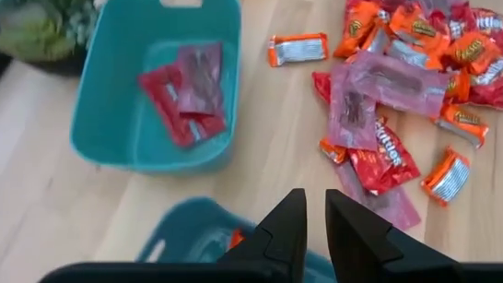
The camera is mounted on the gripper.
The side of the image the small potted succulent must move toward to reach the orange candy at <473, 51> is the right.
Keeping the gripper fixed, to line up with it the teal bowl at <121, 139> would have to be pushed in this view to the right.
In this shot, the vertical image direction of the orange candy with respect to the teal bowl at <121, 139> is up.
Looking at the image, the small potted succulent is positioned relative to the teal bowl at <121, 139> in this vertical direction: up.
